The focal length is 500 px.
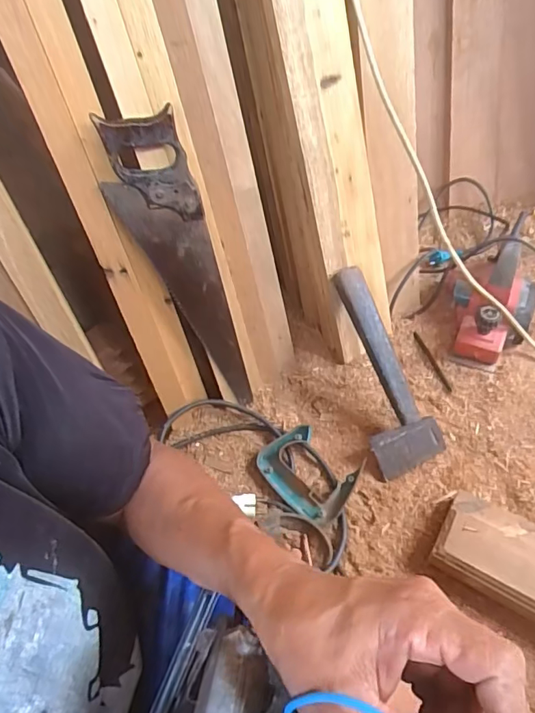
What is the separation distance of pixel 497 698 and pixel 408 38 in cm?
82.3

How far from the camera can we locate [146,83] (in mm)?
562

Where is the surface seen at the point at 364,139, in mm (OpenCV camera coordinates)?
(149, -331, 762)

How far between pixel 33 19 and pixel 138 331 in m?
0.387

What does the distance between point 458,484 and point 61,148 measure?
0.725 m

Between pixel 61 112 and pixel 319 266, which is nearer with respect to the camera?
pixel 61 112

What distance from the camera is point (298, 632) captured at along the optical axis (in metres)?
0.248

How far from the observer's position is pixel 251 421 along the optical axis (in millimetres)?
860

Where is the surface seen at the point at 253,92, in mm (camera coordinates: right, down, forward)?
(-23, -425, 801)

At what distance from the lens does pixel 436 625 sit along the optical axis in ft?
0.746

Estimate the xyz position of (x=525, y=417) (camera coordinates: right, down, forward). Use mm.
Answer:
(436, 104, 844)

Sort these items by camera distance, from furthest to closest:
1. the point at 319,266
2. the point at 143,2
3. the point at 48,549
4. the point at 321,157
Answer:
1. the point at 319,266
2. the point at 321,157
3. the point at 143,2
4. the point at 48,549

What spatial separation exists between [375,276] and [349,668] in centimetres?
68.7

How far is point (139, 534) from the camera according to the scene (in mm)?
406

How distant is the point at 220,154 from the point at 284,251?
31.9cm

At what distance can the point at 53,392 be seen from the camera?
33.3 cm

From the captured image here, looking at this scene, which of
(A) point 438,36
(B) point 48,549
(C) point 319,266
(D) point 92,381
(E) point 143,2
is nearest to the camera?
(B) point 48,549

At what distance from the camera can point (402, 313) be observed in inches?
38.33

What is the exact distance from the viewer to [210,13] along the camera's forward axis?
22.12 inches

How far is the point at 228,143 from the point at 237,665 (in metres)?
0.595

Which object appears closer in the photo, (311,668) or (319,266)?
(311,668)

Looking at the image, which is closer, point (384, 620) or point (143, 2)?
point (384, 620)

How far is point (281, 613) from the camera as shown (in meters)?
0.259
